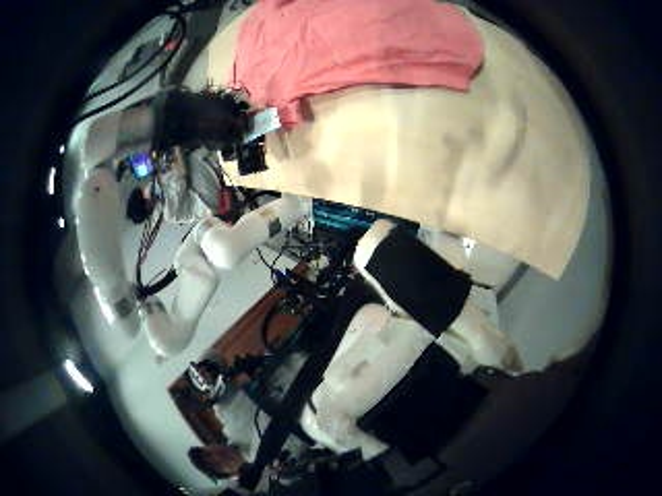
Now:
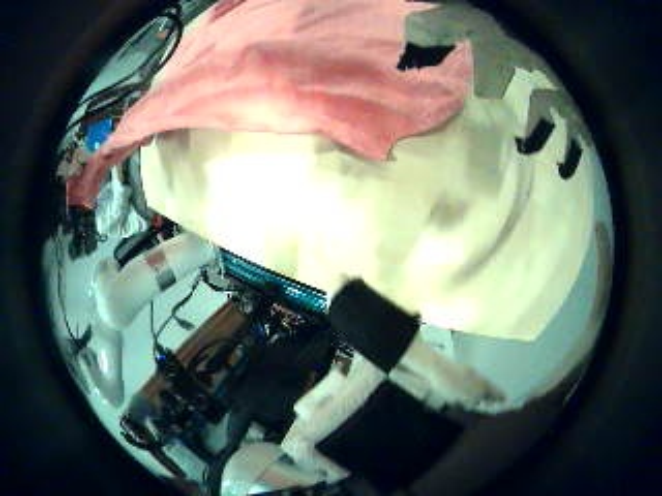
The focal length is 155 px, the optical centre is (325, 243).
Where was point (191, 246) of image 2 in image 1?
[291, 203]
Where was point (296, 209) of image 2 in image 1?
[387, 164]
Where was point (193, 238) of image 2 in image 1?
[291, 198]
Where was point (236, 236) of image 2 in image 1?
[340, 187]
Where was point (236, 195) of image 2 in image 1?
[343, 159]
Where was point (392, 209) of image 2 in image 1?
[441, 161]
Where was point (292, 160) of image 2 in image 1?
[384, 136]
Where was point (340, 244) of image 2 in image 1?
[414, 183]
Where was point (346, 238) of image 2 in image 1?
[417, 179]
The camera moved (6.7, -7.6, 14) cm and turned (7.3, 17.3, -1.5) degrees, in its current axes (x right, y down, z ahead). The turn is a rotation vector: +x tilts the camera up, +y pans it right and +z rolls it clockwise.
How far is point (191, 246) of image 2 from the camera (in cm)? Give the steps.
Match in image 1: (291, 203)
Lens distortion: too large to triangulate
Depth by eye: about 28.6 cm
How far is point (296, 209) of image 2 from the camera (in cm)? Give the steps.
Match in image 1: (387, 164)
Lens distortion: too large to triangulate
Depth by eye: about 16.9 cm
